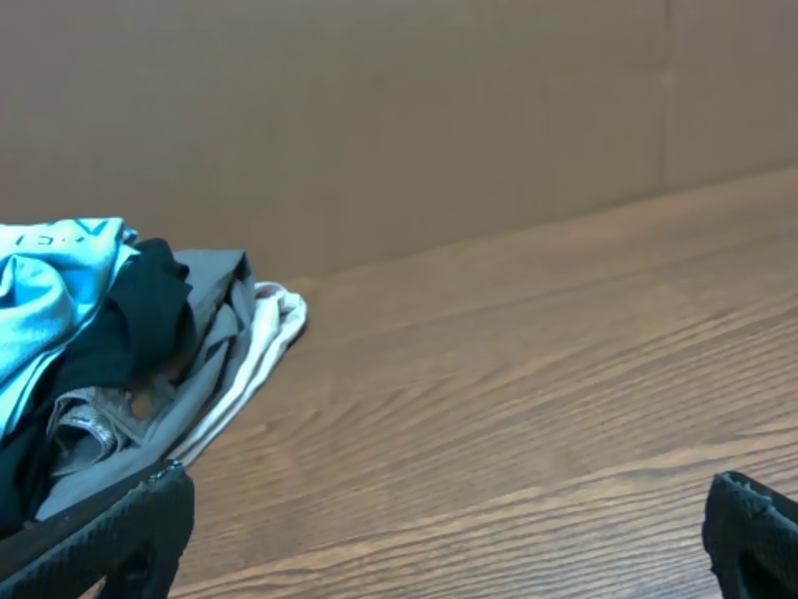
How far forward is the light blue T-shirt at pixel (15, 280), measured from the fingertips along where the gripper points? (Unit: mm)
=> Roughly 210 millimeters ahead of the tips.
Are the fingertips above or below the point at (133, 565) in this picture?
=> In the picture, the fingertips are above the point at (133, 565).
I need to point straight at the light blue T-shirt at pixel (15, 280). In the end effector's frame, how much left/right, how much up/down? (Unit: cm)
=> Move the gripper 25.1 centimeters to the left and 5.2 centimeters down.
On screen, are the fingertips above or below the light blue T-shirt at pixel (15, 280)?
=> The fingertips appear below the light blue T-shirt at pixel (15, 280) in the 2D image.
